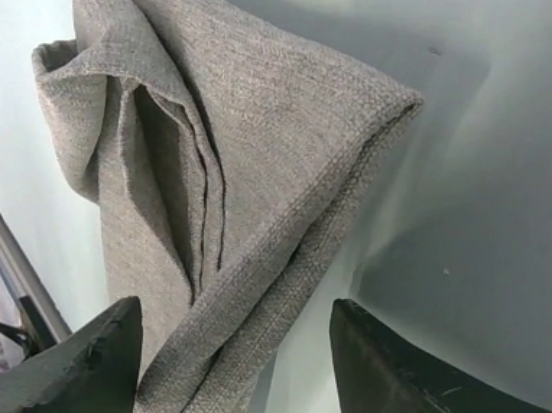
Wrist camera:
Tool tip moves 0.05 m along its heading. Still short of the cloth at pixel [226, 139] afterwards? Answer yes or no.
No.
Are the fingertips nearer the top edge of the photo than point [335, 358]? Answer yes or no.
Yes.
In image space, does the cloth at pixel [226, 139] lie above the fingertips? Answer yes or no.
Yes.
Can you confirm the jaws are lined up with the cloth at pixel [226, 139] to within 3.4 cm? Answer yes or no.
Yes.
